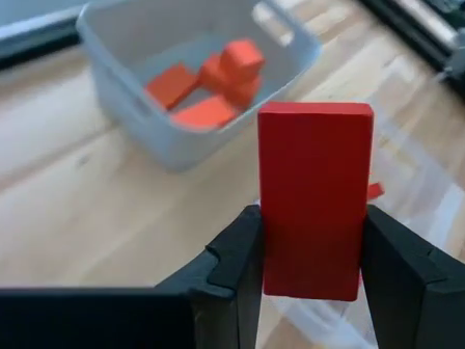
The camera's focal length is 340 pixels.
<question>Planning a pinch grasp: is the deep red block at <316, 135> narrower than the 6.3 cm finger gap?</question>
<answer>Yes.</answer>
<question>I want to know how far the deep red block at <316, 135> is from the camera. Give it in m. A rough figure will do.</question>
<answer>Estimated at 0.09 m.</answer>
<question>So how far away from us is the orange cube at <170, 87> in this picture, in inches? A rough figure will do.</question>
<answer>Looks like 13 in.</answer>
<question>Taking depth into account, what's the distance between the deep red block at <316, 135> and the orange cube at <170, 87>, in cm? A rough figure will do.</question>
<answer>Around 28 cm, point to point.</answer>
